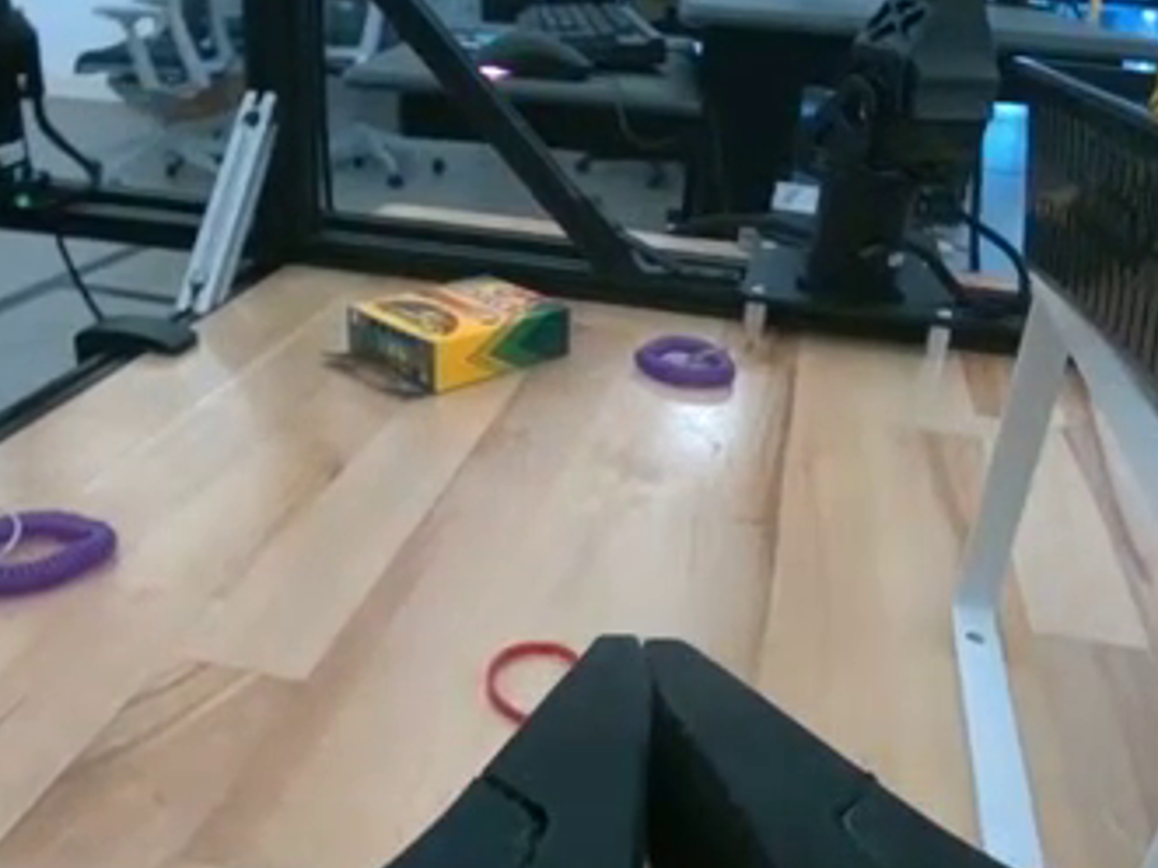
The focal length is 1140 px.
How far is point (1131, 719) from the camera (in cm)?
36.6
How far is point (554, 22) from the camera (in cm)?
130.1
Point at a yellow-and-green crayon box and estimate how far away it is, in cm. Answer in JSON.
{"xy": [456, 334], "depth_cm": 57.2}
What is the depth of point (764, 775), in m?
0.076
